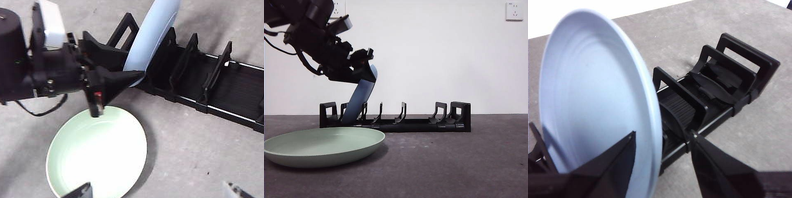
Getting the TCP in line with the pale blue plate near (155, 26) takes 11 mm to the left and 65 mm up.
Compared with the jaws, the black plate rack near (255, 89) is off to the right.
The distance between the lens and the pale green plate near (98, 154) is 560 mm.
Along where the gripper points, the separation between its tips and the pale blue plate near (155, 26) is 340 mm.
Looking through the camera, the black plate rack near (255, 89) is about 528 mm away.
